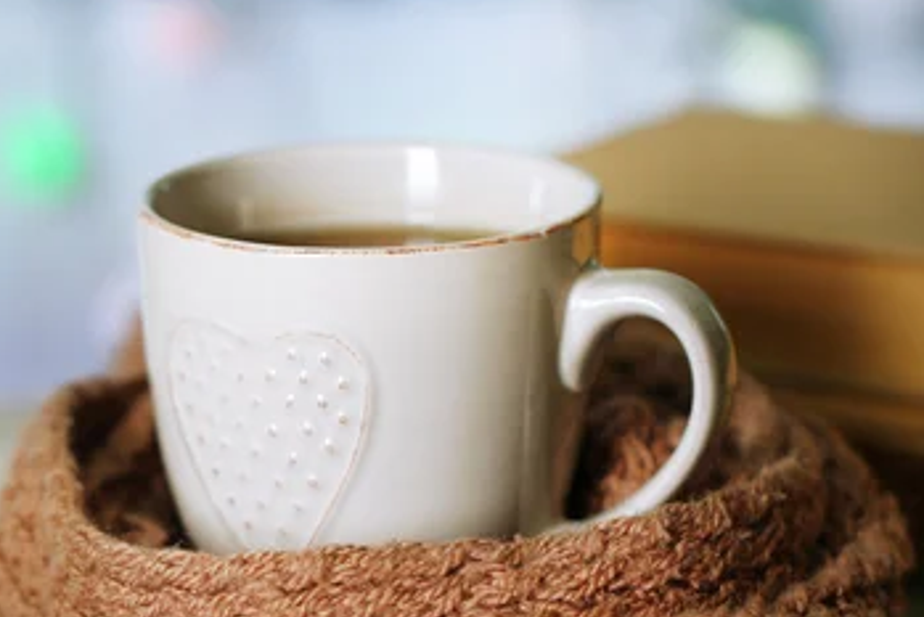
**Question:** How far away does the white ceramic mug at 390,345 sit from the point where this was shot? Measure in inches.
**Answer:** 19.5 inches

